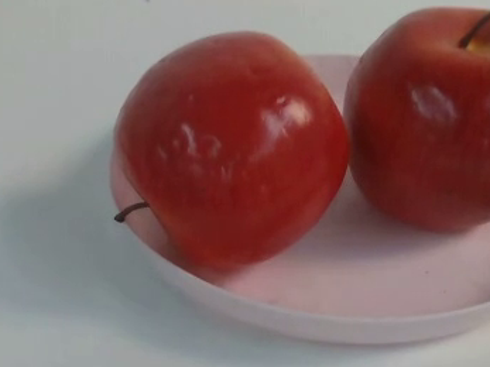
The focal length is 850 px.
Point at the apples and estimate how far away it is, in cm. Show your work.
Position in the image: (232, 148)
Edges: (171, 52), (298, 238)
Size in pixels = sqrt((298 - 171)**2 + (238 - 52)**2) = 225 px
True size ~ 7.6 cm
Depth = focal length * true size / size in pixels = 850 * 7.6 / 225 = 28.7 cm
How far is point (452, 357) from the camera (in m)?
0.289
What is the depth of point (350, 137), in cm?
31.1
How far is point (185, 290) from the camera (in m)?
0.312
